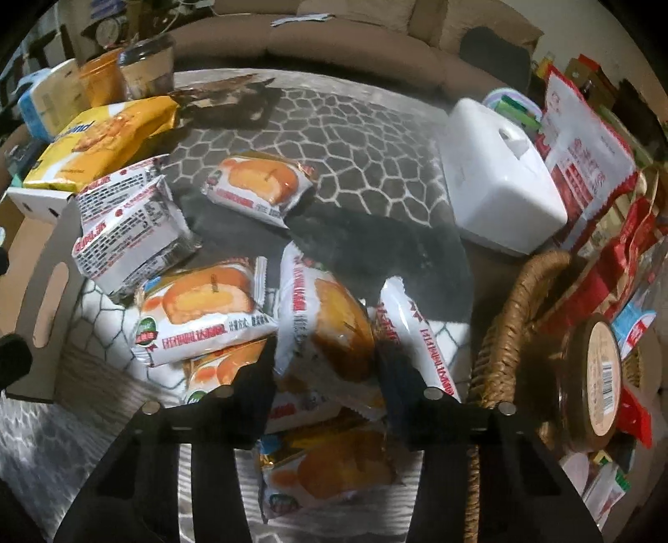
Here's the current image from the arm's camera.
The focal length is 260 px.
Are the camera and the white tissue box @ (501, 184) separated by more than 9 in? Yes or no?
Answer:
no
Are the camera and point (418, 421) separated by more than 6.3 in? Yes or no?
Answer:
no
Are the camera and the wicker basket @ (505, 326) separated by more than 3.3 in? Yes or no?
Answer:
yes
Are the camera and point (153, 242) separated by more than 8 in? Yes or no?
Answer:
no
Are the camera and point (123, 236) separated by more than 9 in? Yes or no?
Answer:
no
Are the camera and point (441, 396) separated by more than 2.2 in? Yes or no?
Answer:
yes
